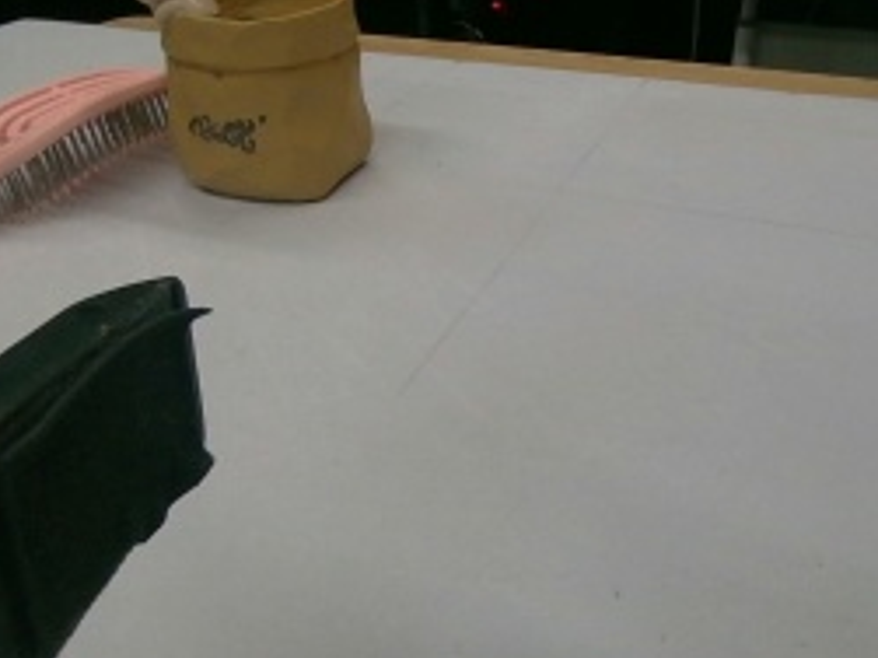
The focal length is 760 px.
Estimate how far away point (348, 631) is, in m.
0.157
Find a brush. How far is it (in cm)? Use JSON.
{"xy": [40, 141], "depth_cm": 31.6}
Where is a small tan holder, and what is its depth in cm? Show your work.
Pixel: (267, 113)
Edge pixels: (171, 100), (359, 83)
Size in pixels = sqrt((359 - 171)**2 + (100 - 83)**2) = 189 px
Actual size ~ 7.6 cm
Depth = focal length * actual size / size in pixels = 760 * 7.6 / 189 = 30.6 cm
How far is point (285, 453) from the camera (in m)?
0.200
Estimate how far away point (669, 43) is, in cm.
172.5
